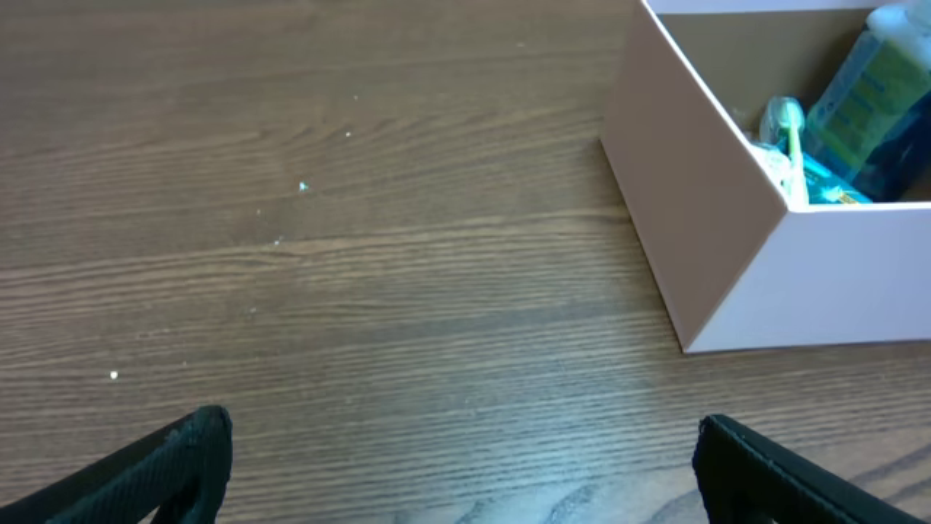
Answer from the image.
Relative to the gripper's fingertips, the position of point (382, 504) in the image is lower.
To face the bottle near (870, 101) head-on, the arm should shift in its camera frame up.
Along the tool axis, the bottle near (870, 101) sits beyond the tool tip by 0.215 m.
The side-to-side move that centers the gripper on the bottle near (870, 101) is 0.235 m to the right.
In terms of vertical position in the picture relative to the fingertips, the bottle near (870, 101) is further up.
